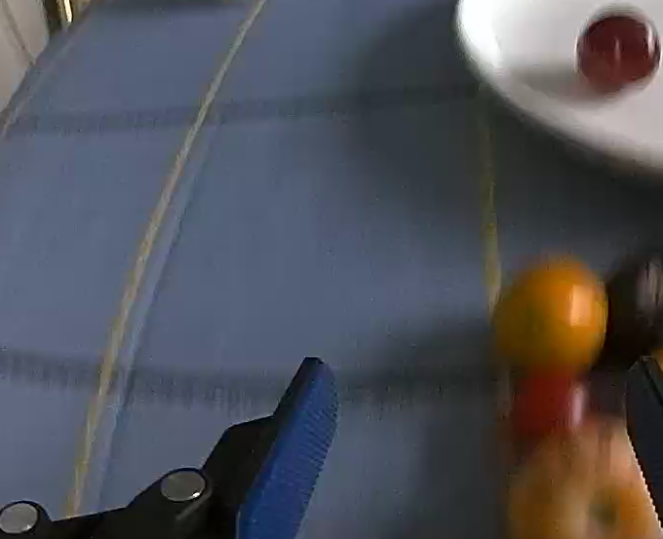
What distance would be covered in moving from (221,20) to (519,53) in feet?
0.763

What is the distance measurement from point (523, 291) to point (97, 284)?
0.642ft

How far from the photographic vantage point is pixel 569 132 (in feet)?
0.700

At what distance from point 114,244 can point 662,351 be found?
0.247 meters

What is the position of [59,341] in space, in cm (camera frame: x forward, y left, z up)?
(25.7, 12.7, -3.4)

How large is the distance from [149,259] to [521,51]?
218 mm

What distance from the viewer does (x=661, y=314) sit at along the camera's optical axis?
0.175 metres

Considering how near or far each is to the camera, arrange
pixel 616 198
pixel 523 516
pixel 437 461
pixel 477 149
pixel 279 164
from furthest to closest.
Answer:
pixel 279 164 > pixel 477 149 > pixel 616 198 > pixel 437 461 > pixel 523 516

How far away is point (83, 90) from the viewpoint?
390 mm

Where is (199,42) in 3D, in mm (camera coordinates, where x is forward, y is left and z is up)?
(401, 100, 156)

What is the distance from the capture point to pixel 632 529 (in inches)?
5.16

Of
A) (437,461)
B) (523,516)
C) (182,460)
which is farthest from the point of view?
(182,460)

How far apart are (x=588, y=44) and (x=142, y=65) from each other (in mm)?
299

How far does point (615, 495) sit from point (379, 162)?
190mm

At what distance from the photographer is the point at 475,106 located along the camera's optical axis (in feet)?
0.958

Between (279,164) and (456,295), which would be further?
(279,164)

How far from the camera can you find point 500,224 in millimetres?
241

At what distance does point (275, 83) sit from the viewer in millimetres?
346

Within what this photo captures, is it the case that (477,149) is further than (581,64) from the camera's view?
Yes

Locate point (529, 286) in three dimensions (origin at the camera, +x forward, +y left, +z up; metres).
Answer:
(0.178, -0.061, -0.006)

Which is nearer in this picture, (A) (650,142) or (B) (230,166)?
(A) (650,142)

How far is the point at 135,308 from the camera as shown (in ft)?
0.852

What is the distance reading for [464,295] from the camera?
22.4 centimetres
